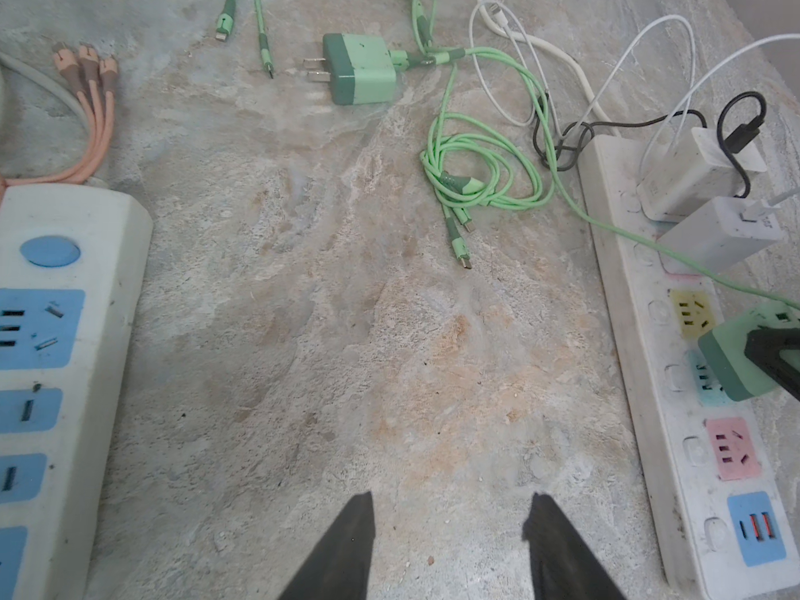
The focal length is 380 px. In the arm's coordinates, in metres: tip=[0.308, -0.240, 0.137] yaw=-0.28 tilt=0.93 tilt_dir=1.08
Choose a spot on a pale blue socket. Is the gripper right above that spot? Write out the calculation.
Pale blue socket: pixel (701, 380)
Going straight down, the gripper lands at: (382, 497)
Offset right in the picture ≈ 0.205 m
Offset up in the picture ≈ 0.064 m
Picture right, in the arm's axes = (cos(yaw), sin(yaw)) = (cos(-0.28), sin(-0.28)) = (0.961, -0.276)
Picture up, in the arm's axes = (-sin(yaw), cos(yaw)) = (0.276, 0.961)
Move = offset right × picture right + offset up × picture up = 0.205 × (0.961, -0.276) + 0.064 × (0.276, 0.961) = (0.215, 0.005) m
Target = tip + move = (0.308, -0.240) + (0.215, 0.005) = (0.523, -0.235) m
Length of the move = √(0.215² + 0.005²) = 0.215 m
Lined up (within 0.02 m)? 0.215 ≥ 0.02, so no
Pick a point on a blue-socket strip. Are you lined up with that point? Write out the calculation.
Blue-socket strip: pixel (39, 355)
Going straight down, the gripper lands at: (382, 497)
Offset right in the picture ≈ -0.154 m
Offset up in the picture ≈ 0.054 m
Picture right, in the arm's axes = (cos(yaw), sin(yaw)) = (cos(-0.28), sin(-0.28)) = (0.961, -0.276)
Picture up, in the arm's axes = (-sin(yaw), cos(yaw)) = (0.276, 0.961)
Move = offset right × picture right + offset up × picture up = -0.154 × (0.961, -0.276) + 0.054 × (0.276, 0.961) = (-0.133, 0.094) m
Target = tip + move = (0.308, -0.240) + (-0.133, 0.094) = (0.175, -0.146) m
Length of the move = √((-0.133)² + 0.094²) = 0.163 m
Lined up (within 0.02 m)? 0.163 ≥ 0.02, so no
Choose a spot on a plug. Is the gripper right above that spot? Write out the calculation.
Plug: pixel (733, 360)
Going straight down, the gripper lands at: (382, 497)
Offset right in the picture ≈ 0.193 m
Offset up in the picture ≈ 0.067 m
Picture right, in the arm's axes = (cos(yaw), sin(yaw)) = (cos(-0.28), sin(-0.28)) = (0.961, -0.276)
Picture up, in the arm's axes = (-sin(yaw), cos(yaw)) = (0.276, 0.961)
Move = offset right × picture right + offset up × picture up = 0.193 × (0.961, -0.276) + 0.067 × (0.276, 0.961) = (0.204, 0.011) m
Target = tip + move = (0.308, -0.240) + (0.204, 0.011) = (0.512, -0.229) m
Length of the move = √(0.204² + 0.011²) = 0.204 m
Lined up (within 0.02 m)? 0.204 ≥ 0.02, so no
